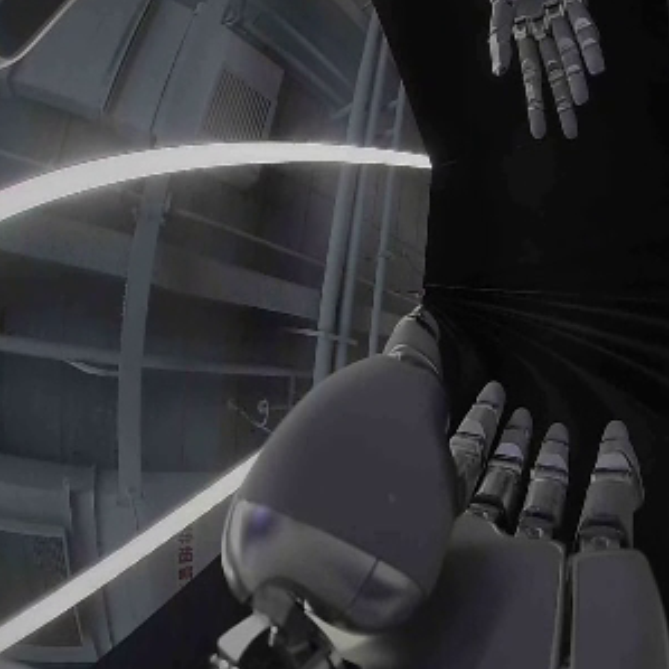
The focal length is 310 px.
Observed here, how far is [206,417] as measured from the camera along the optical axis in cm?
236.4

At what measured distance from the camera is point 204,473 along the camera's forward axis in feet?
7.73

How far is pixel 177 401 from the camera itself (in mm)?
2221

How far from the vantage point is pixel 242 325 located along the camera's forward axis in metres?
2.37

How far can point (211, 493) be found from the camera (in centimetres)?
136.4

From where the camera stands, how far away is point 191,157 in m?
1.34

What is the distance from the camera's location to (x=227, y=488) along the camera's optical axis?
4.616ft

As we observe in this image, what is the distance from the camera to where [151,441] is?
6.852ft

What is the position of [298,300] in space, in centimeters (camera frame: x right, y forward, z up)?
(-28.7, 246.9, 21.2)

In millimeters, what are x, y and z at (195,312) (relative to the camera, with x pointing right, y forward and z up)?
(-1002, 2136, 124)

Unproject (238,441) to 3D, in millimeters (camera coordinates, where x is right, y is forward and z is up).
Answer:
(-828, 2520, -711)

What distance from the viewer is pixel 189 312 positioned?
2.10 metres
